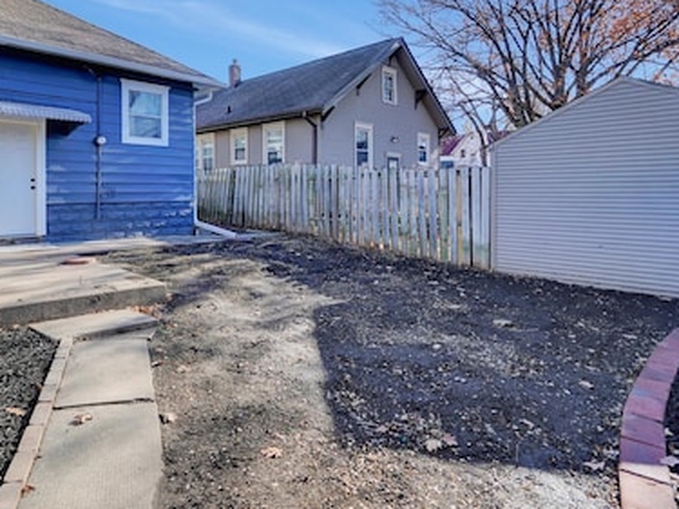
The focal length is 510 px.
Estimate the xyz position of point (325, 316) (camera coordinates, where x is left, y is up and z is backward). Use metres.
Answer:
(0.15, -0.57, -4.73)

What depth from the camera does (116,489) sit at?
6.39 ft

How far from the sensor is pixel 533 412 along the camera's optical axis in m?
2.94

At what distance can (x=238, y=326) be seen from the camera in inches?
167

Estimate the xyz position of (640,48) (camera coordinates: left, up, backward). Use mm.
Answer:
(-7884, 5454, -13947)

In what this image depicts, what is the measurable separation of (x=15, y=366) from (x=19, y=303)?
1.03 metres

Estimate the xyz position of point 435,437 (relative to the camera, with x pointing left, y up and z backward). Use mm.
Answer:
(-469, -909, -2574)

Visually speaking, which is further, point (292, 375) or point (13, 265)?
point (13, 265)

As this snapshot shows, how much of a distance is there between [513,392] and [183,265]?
4.72 meters

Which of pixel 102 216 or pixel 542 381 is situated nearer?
pixel 542 381

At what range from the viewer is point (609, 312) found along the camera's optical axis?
17.5 ft

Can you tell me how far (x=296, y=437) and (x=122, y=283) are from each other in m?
2.96

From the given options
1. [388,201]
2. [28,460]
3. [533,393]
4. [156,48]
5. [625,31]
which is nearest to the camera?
[28,460]

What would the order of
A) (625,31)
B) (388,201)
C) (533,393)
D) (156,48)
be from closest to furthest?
(533,393) → (388,201) → (156,48) → (625,31)

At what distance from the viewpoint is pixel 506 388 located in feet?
10.7

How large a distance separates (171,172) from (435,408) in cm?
810

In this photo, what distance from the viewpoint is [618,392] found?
10.8 ft

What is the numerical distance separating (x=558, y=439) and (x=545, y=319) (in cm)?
249

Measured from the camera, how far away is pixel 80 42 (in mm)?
8266

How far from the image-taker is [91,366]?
3.16 meters

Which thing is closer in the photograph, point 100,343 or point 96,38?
point 100,343

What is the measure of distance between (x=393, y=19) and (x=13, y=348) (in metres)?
15.5

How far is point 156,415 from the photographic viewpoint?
2.59 metres
